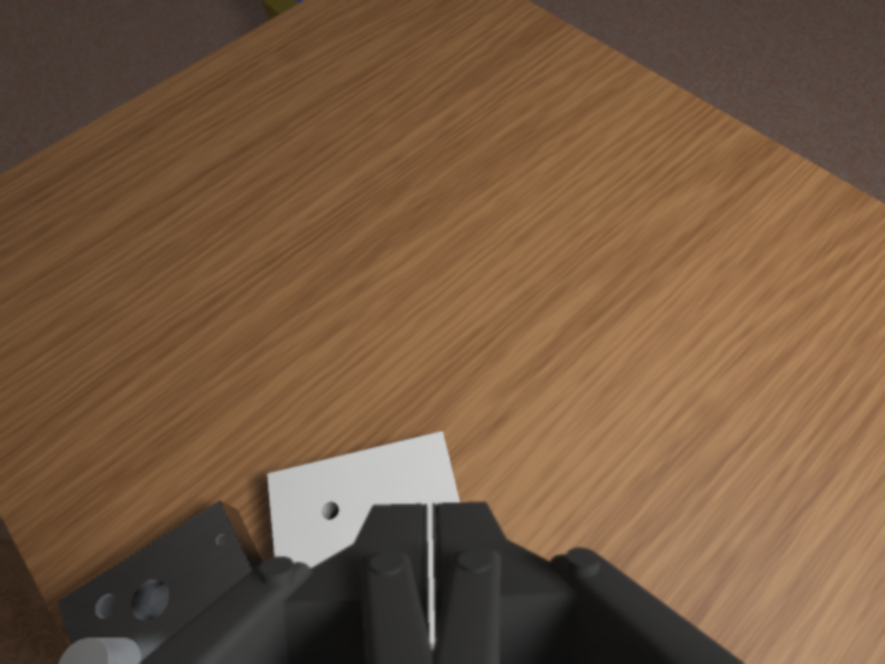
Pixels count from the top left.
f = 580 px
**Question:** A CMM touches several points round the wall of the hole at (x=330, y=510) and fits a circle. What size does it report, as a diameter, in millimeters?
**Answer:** About 14 mm.

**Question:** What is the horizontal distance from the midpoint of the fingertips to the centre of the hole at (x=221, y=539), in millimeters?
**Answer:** About 186 mm.

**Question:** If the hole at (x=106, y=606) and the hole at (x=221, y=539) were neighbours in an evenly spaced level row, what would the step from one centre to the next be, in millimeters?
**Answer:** About 88 mm.

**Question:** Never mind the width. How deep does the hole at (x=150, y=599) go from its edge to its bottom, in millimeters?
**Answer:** About 25 mm.

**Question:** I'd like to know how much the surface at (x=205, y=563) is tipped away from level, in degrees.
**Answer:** About 0°.

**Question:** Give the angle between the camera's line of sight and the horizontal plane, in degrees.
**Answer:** About 62°.

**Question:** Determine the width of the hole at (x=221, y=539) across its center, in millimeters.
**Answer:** About 8 mm.

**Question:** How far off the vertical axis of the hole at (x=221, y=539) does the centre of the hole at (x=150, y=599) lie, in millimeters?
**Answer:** About 60 mm.

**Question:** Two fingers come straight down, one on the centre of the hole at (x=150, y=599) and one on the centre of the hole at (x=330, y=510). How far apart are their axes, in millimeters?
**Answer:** About 137 mm.

